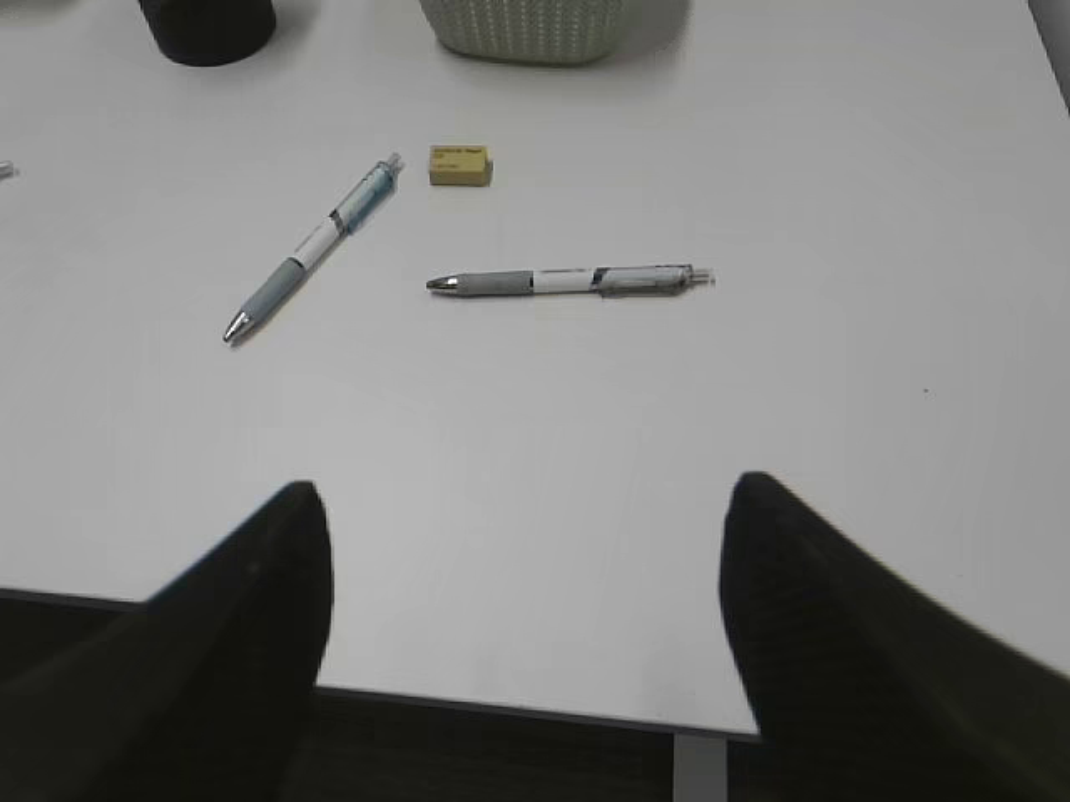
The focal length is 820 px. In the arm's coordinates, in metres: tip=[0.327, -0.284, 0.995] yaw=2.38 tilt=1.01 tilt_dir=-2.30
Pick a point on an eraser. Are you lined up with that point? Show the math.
Eraser: at (458, 166)
Spot straight below the gripper: (554, 765)
Offset right in the image ~ -0.043 m
Offset up in the image ~ 0.302 m
Image right, in the arm's axes = (cos(yaw), sin(yaw)) = (cos(2.38), sin(2.38)) = (-0.724, 0.690)
Image up, in the arm's axes = (-sin(yaw), cos(yaw)) = (-0.690, -0.724)
Move = offset right * image right + offset up * image up = -0.043 * (-0.724, 0.690) + 0.302 * (-0.690, -0.724) = (-0.177, -0.248) m
Goal = tip + move = (0.327, -0.284) + (-0.177, -0.248) = (0.150, -0.532) m
Distance to move = sqrt((-0.177)**2 + (-0.248)**2) = 0.305 m
Lined up (within 0.02 m)? 0.305 >= 0.02, so no
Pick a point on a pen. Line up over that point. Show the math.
Pen: at (370, 192)
Spot straight below the gripper: (554, 765)
Offset right in the image ~ -0.091 m
Offset up in the image ~ 0.285 m
Image right, in the arm's axes = (cos(yaw), sin(yaw)) = (cos(2.38), sin(2.38)) = (-0.724, 0.690)
Image up, in the arm's axes = (-sin(yaw), cos(yaw)) = (-0.690, -0.724)
Move = offset right * image right + offset up * image up = -0.091 * (-0.724, 0.690) + 0.285 * (-0.690, -0.724) = (-0.131, -0.269) m
Goal = tip + move = (0.327, -0.284) + (-0.131, -0.269) = (0.196, -0.553) m
Distance to move = sqrt((-0.131)**2 + (-0.269)**2) = 0.299 m
Already lined up (within 0.02 m)? 0.299 >= 0.02, so no
